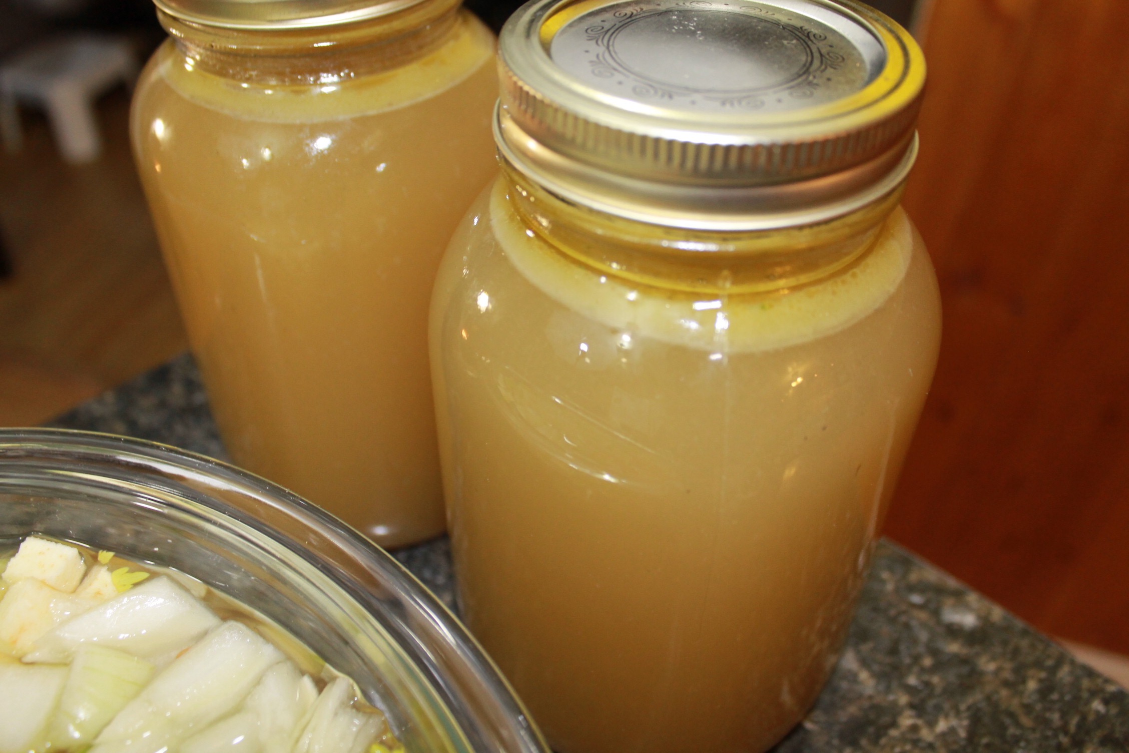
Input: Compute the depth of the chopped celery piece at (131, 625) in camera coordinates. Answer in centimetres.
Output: 28.8 centimetres
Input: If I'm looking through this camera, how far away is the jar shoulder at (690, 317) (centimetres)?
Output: 26.2 centimetres
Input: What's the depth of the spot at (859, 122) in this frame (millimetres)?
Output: 243 millimetres
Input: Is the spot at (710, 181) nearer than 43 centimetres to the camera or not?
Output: Yes
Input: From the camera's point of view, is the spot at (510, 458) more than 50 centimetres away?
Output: No
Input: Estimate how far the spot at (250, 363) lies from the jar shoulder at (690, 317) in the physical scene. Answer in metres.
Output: 0.136 metres
